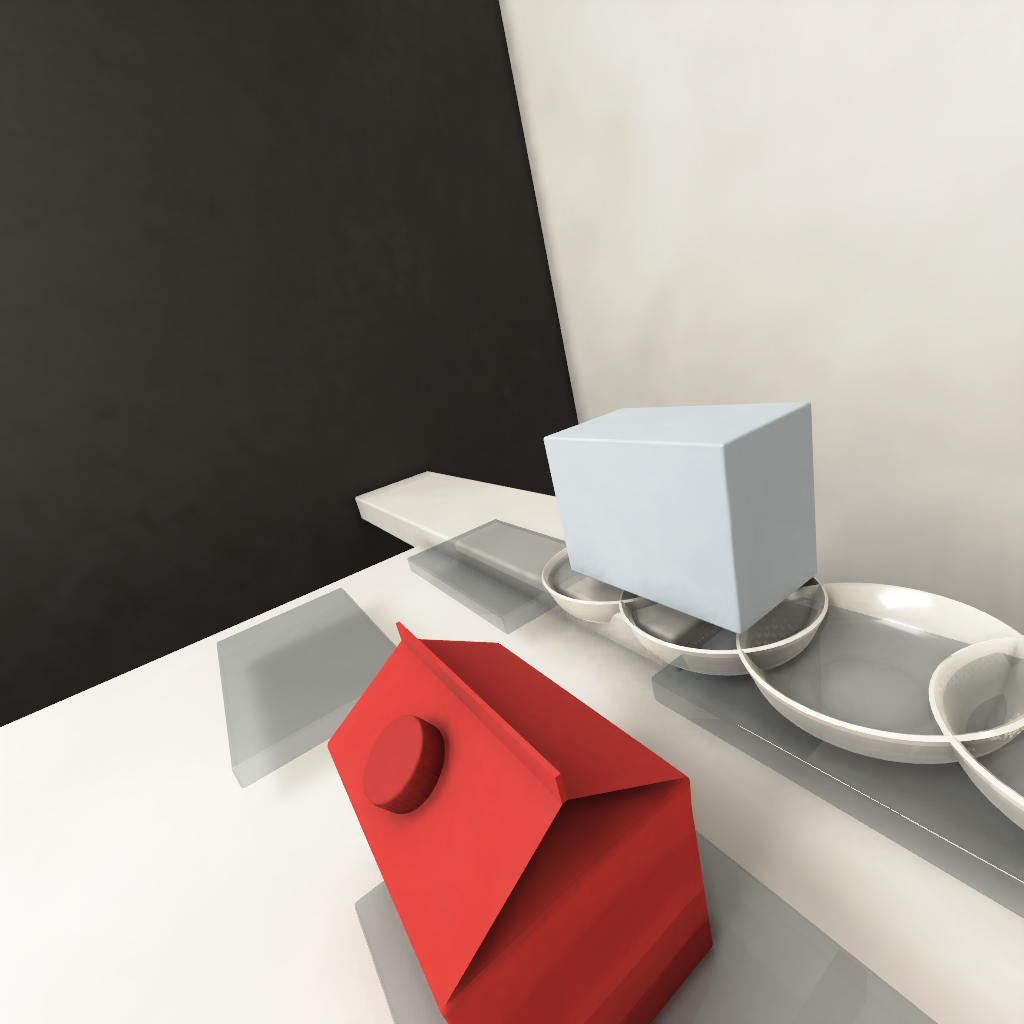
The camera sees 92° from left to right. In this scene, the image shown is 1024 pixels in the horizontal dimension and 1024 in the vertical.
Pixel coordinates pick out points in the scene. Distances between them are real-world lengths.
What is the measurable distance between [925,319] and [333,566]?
3.407 ft

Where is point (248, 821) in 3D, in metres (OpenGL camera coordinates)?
(-0.169, -0.198, -0.315)

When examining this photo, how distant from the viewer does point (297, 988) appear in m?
0.220

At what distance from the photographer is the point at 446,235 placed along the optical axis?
1.027 m

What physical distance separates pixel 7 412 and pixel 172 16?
0.647 metres

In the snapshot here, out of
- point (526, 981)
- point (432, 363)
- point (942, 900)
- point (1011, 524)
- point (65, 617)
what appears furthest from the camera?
point (432, 363)

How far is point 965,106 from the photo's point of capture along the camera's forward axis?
0.549 m

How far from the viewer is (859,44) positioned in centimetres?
60.1

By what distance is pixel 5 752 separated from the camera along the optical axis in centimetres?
45.8

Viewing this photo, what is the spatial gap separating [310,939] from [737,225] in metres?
0.982

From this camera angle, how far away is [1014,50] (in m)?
0.508

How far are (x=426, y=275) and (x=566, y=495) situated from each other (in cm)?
81.5

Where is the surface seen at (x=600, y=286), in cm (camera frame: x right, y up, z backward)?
(19.2, 48.9, -106.7)

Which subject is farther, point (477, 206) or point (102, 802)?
point (477, 206)

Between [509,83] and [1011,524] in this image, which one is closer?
[1011,524]

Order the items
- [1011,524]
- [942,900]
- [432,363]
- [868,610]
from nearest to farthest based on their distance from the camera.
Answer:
[942,900], [868,610], [1011,524], [432,363]

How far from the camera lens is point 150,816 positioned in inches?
13.35

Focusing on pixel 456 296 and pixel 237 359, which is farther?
pixel 456 296

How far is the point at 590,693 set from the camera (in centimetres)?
35.2

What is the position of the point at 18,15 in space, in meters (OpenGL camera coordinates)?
(-0.666, 0.670, -0.664)

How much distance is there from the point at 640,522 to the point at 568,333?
97.7 centimetres

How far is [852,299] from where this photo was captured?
2.300 ft

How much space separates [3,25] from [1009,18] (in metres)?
1.208
